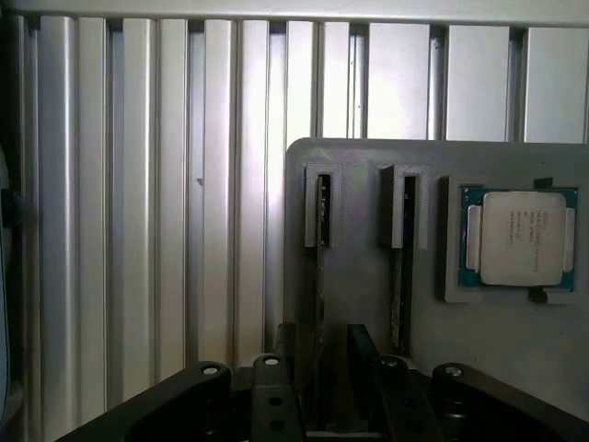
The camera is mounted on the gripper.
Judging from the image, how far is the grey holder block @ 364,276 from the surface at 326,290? Approximately 0.020 m.
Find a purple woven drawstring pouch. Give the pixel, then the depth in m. I don't see any purple woven drawstring pouch in this image.
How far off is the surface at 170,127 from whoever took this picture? Approximately 0.180 m.
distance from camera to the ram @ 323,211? Approximately 0.155 m.
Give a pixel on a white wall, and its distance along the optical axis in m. This photo doesn't show any white wall.
